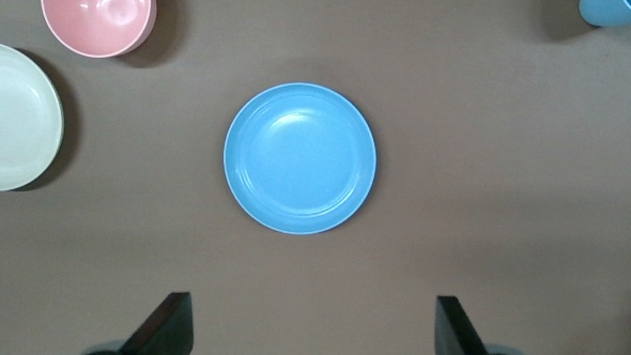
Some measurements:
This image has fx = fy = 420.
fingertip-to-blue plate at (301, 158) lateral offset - left by 4 cm
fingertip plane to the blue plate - 40 cm
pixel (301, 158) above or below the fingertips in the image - above
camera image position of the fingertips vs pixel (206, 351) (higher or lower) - higher
